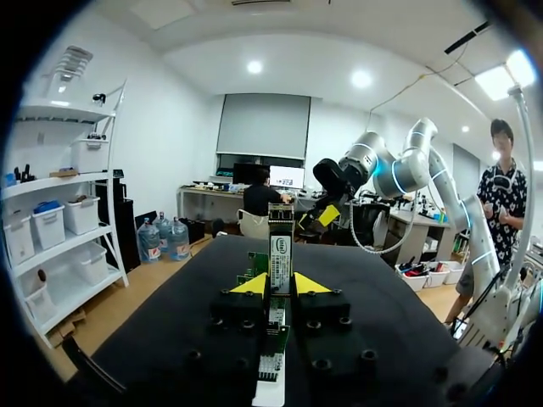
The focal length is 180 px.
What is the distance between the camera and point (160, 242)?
172.3cm

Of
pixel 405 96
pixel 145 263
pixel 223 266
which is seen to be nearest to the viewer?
pixel 223 266

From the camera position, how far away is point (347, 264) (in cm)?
56.7

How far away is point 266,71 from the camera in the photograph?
2070 mm

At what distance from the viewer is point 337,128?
286.9cm

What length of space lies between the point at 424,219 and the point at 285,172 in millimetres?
2314

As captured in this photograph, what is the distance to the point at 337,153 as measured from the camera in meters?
2.930

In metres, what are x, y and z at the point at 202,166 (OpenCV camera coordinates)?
(-1.466, -0.773, 3.101)

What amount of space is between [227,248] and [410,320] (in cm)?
61.9

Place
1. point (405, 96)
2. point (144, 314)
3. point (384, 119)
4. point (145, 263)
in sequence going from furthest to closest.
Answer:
point (384, 119), point (405, 96), point (145, 263), point (144, 314)

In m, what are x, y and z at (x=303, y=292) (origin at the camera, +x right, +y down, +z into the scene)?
(0.013, 0.046, 0.088)

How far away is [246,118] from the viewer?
306.4 cm

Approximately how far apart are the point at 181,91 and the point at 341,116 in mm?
2791

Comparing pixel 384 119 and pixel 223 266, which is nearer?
pixel 223 266

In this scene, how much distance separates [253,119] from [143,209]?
2433 mm

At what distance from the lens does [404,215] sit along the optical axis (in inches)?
73.39

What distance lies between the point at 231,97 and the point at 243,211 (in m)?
2.641

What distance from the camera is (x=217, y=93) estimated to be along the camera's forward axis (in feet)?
9.352

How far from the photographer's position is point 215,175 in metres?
3.346

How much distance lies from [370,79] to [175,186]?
3328 mm

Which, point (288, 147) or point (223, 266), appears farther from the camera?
point (288, 147)

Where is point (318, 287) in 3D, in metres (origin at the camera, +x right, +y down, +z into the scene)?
(0.022, 0.046, 0.094)

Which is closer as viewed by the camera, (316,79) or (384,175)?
(384,175)
